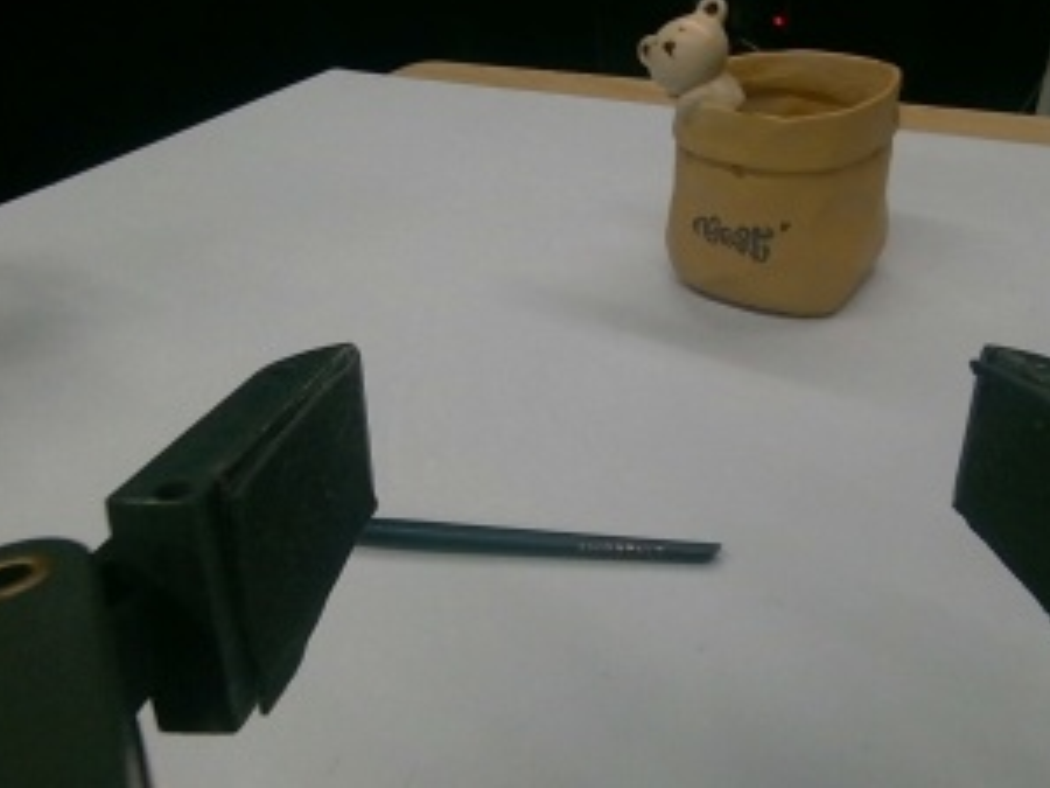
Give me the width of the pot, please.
7.2cm
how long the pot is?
10.2cm
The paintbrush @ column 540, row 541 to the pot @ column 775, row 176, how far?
13.9cm
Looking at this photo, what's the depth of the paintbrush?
20.9cm
